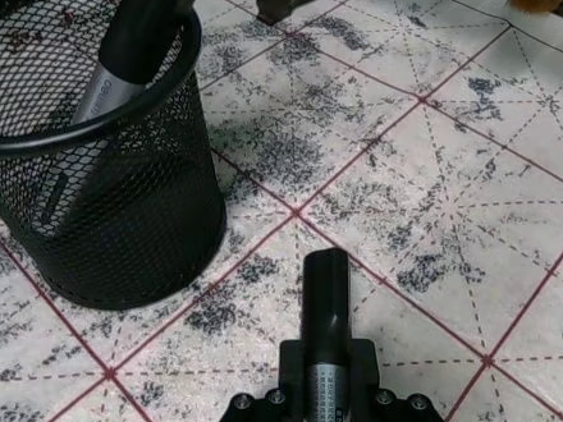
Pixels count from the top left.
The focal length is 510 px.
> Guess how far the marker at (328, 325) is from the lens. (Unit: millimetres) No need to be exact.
Depth: 163 mm.
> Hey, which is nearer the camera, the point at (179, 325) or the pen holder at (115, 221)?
That would be the pen holder at (115, 221).
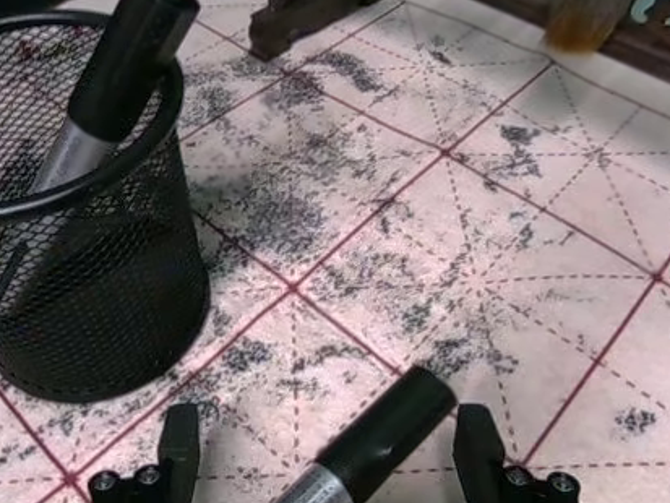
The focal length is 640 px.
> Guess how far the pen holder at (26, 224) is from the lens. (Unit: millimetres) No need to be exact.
Depth: 151 mm.
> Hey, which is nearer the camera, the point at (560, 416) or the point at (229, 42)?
That would be the point at (560, 416).
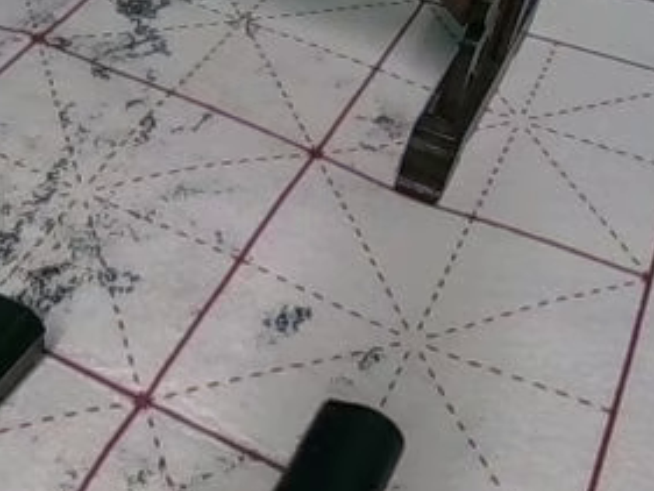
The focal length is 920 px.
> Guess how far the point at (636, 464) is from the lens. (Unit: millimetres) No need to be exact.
Depth: 219 mm.
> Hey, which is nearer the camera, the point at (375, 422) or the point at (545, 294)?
That would be the point at (375, 422).
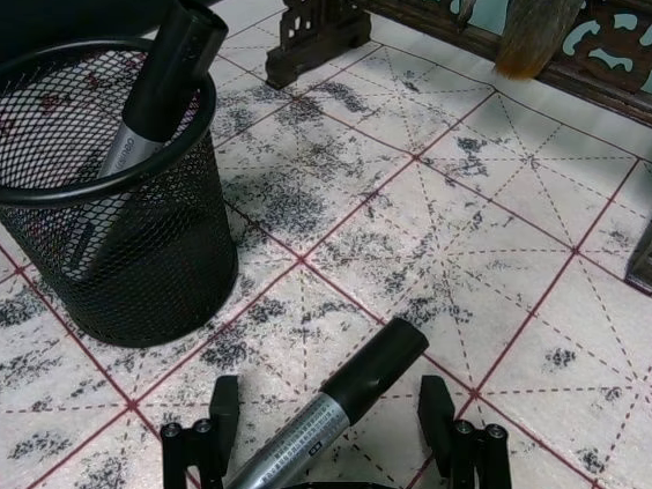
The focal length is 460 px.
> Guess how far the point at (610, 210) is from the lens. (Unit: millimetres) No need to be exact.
Depth: 256 mm.
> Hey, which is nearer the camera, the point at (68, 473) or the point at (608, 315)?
That would be the point at (68, 473).
